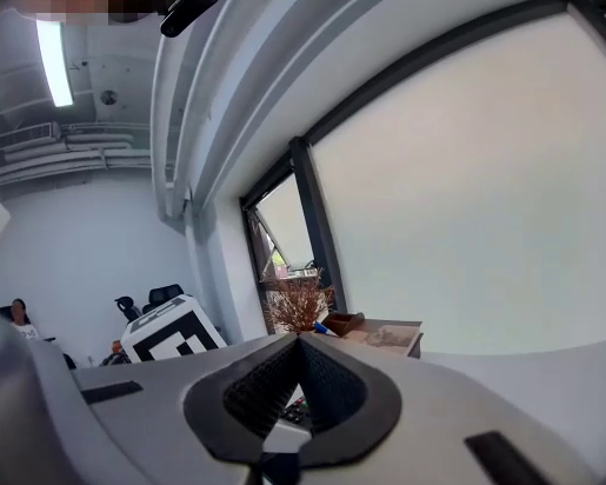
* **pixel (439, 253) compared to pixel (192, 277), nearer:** Pixel (439, 253).
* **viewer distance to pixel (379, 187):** 30.4 inches.
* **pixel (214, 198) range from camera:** 60.4 inches.
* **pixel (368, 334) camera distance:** 14.8 inches.
